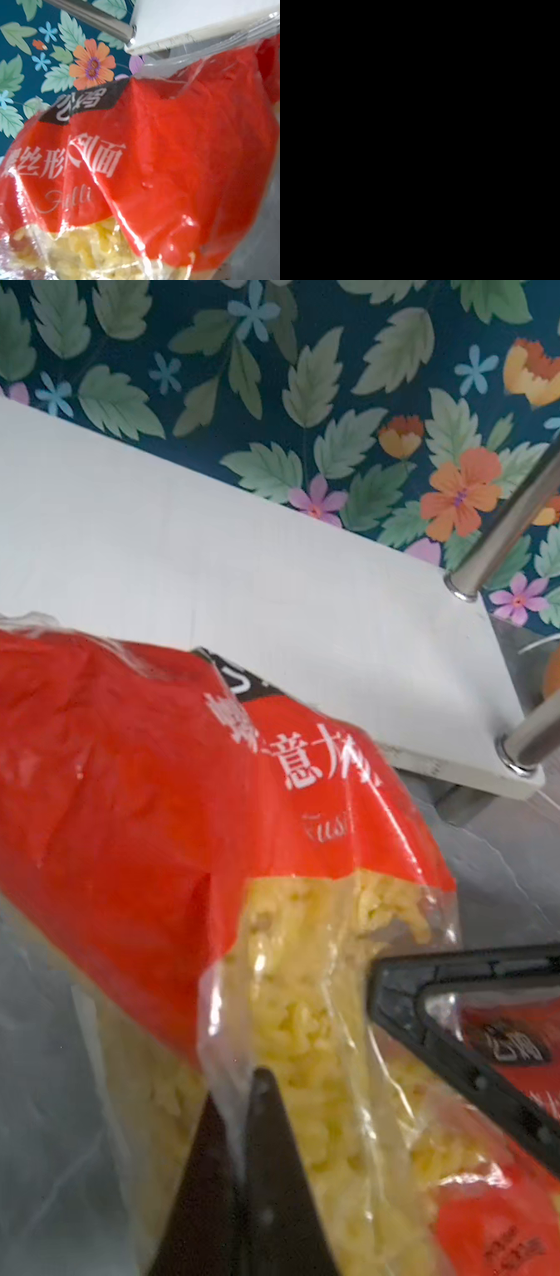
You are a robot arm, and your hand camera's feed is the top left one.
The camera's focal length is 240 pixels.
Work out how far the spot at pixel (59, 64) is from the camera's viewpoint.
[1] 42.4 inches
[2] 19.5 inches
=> 2
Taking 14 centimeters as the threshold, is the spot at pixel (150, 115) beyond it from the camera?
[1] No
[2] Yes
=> 1
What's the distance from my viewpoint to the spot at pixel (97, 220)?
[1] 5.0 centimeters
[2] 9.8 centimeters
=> 2
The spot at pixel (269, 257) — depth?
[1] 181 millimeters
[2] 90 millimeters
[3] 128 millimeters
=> 1
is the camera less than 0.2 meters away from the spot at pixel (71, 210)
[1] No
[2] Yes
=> 2
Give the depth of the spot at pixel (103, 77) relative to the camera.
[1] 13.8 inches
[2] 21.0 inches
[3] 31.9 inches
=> 2
